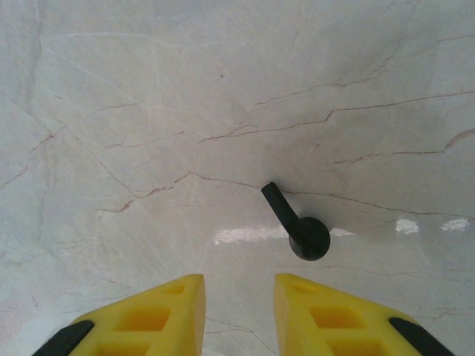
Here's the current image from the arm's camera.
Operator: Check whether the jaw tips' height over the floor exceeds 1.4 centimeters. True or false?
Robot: True
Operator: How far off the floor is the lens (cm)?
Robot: Approximately 9.9 centimeters
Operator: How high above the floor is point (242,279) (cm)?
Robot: Approximately 0.0 centimeters
